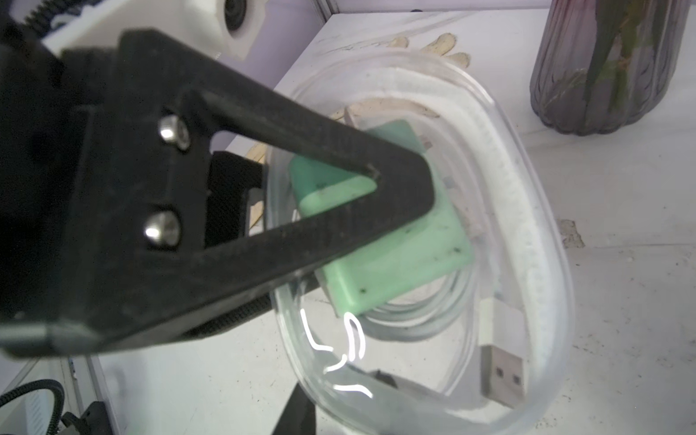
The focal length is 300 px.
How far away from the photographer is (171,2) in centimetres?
10.4

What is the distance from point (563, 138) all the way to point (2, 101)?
376 millimetres

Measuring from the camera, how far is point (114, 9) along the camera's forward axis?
3.53 inches

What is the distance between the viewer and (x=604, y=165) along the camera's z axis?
0.277 m

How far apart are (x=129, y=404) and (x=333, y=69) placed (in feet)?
1.525

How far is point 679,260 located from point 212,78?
320 millimetres

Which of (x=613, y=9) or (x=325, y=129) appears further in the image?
(x=613, y=9)

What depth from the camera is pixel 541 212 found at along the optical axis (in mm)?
96

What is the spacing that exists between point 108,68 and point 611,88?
0.345 m

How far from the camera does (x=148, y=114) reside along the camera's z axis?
0.063m

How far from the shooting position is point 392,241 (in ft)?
0.272

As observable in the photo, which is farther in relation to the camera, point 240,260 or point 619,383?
point 619,383

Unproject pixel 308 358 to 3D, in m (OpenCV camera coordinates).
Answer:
(-0.011, 0.037, 0.084)

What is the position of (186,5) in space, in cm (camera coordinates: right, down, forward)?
(-5.8, -7.1, 10.8)

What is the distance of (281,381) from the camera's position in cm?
30.2

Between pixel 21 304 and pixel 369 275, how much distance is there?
0.068 m

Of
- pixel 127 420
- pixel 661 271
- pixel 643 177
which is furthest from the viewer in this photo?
pixel 127 420

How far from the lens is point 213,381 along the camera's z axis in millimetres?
334

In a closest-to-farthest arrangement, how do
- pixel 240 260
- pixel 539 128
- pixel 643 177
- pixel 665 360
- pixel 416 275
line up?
pixel 240 260 < pixel 416 275 < pixel 665 360 < pixel 643 177 < pixel 539 128

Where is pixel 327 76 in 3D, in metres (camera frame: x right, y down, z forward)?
(-0.007, -0.043, 0.099)

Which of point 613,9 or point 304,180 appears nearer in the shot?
point 304,180

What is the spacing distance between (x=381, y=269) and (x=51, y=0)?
0.147 metres

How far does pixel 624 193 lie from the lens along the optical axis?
26.0 centimetres
